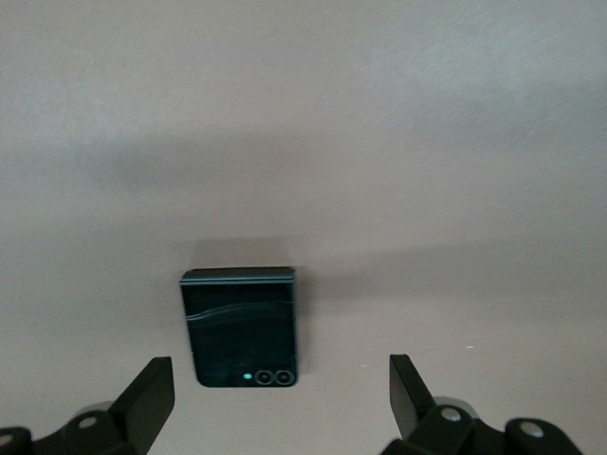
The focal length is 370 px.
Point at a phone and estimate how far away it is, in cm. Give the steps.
Location: (239, 327)
Endpoints: (188, 330), (295, 325)
Size in pixels = √((295 − 188)² + (330 − 325)²) = 107 px
Actual size ≈ 6.8 cm
Distance from the camera = focal length × actual size ÷ size in pixels = 370 × 6.8 ÷ 107 = 23.5 cm
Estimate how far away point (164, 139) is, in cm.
21.5
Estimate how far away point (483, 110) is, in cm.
20.5
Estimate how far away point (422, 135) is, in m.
0.210
